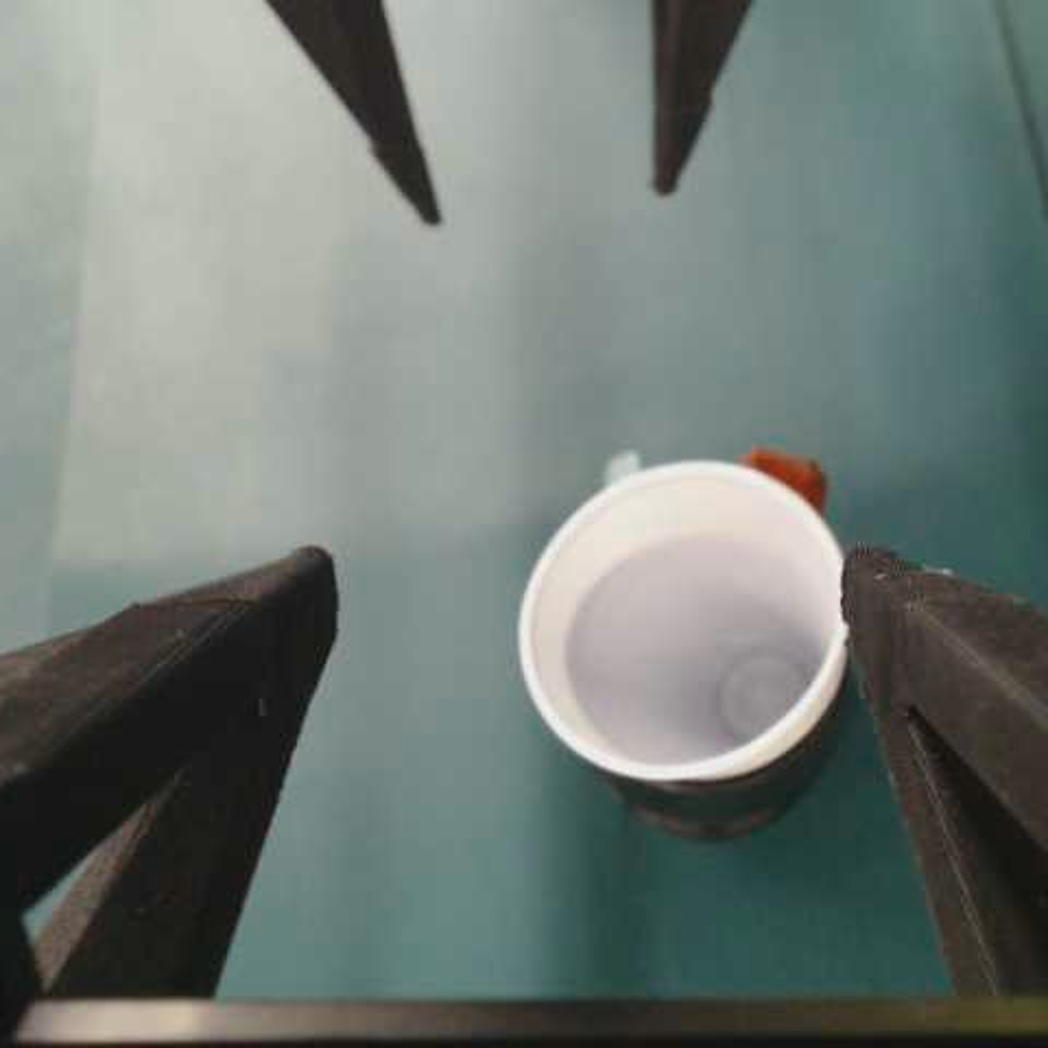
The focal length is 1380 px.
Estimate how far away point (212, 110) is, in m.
0.510
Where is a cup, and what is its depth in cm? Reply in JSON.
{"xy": [682, 623], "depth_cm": 38.0}
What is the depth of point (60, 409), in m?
0.462
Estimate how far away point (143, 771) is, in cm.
8.0
